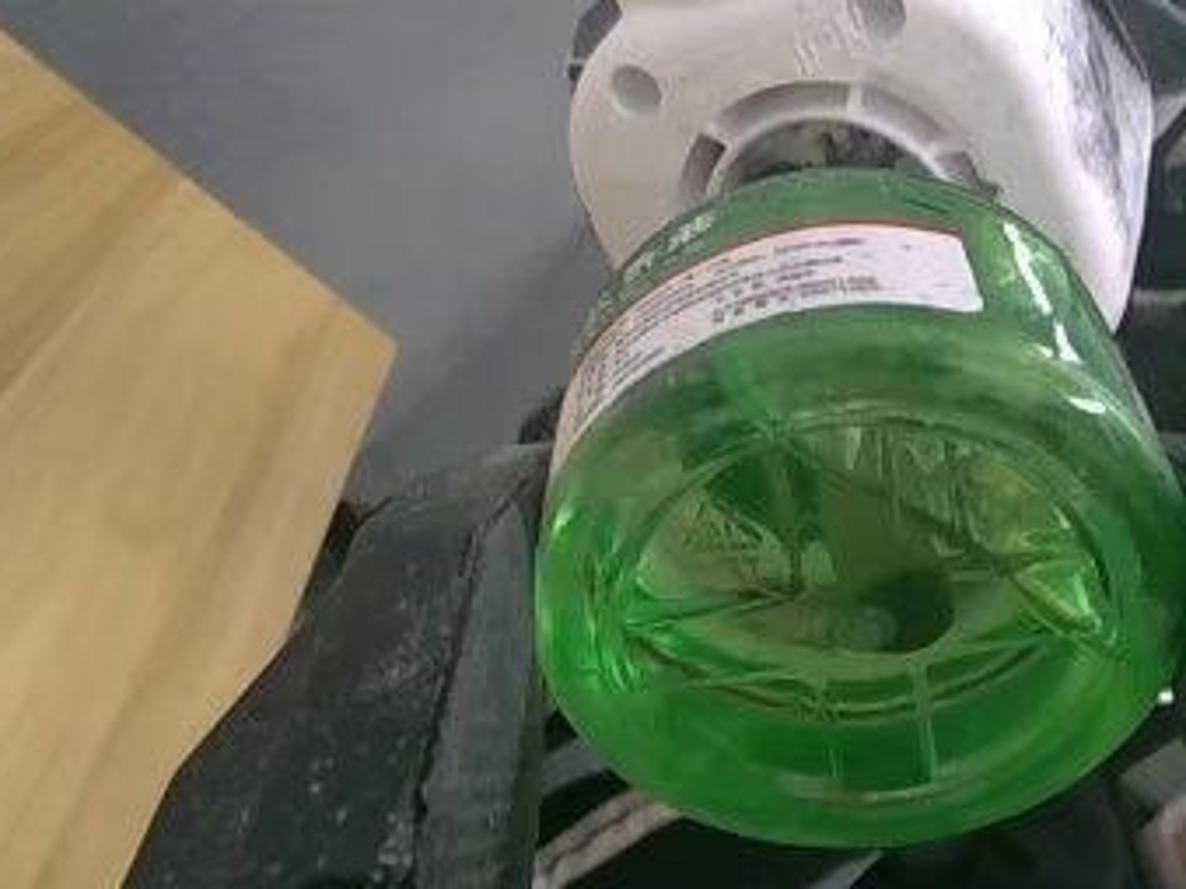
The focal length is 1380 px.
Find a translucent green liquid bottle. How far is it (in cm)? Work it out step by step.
Position in the image: (865, 561)
Edge pixels: (823, 840), (922, 182)
Size in the image = √((922 − 823)² + (840 − 182)²) = 665 px
True size ≈ 4.8 cm
Depth = focal length × true size / size in the image = 1380 × 4.8 / 665 = 10.0 cm
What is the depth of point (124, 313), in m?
0.454
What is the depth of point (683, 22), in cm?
12.8
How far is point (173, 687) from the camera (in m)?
0.357
